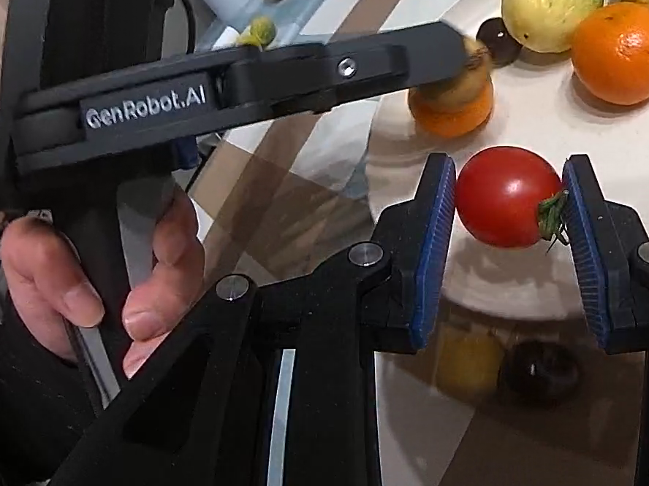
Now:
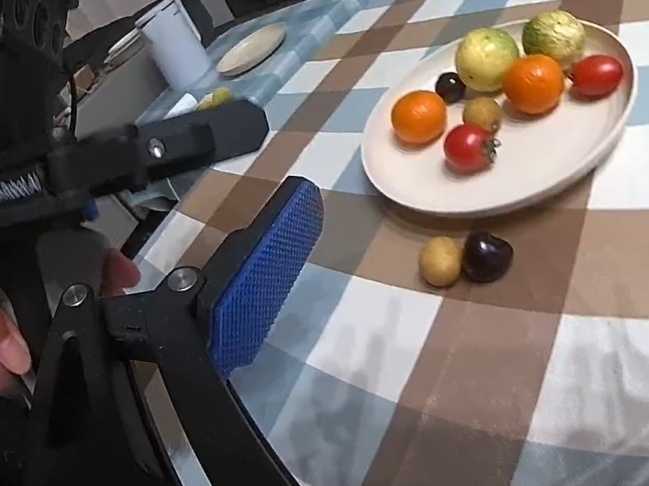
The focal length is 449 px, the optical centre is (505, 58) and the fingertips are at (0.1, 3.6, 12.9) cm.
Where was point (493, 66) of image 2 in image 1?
[560, 20]
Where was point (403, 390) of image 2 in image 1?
out of view
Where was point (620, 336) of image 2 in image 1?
out of view
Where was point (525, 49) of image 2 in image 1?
out of view
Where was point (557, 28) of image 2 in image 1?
out of view
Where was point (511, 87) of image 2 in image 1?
[591, 61]
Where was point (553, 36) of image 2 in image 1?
out of view
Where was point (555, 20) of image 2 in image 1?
out of view
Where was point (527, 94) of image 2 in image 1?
[617, 75]
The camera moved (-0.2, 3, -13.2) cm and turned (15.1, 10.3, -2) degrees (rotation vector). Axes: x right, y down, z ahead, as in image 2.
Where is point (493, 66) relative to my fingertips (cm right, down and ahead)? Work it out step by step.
In image 1: (560, 20)
Lens distortion: small
Without the rotation = (560, 20) rotated by (-15.1, -10.3, 2) degrees = (478, 140)
Parallax in y = 140 - 66 = 74 px
Pixels from centre = 140 - 58 = 82 px
Depth = (focal length · move down - pixels from centre · move ahead) / parallax = (449 · 3 - 82 · (-13.2)) / 74 = (1347 - (-1082.4)) / 74 = 2429.4 / 74 = 32.8 cm
Right of the camera = (x - centre x) · depth / focal length = (493 - 505) · 32.8 / 449 = -0.9 cm
Down from the camera = (y - centre y) · depth / focal length = (66 - 58) · 32.8 / 449 = 0.6 cm
Offset = (right, down, depth) - fingertips = (-0.9, 0.6, 32.8) - (0.1, 3.6, 12.9) = (-1.0, -3.0, 19.9) cm
Between the fingers? no
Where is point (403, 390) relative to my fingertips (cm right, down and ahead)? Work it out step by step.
In image 1: out of view, so can't triangulate
Depth ≈ 17.3 cm
Right of the camera ≈ -5.1 cm
Down from the camera ≈ 16.5 cm
Offset = (right, down, depth) - fingertips = (-5.1, 16.5, 17.3) - (0.1, 3.6, 12.9) = (-5.2, 12.9, 4.4) cm
Between the fingers? no
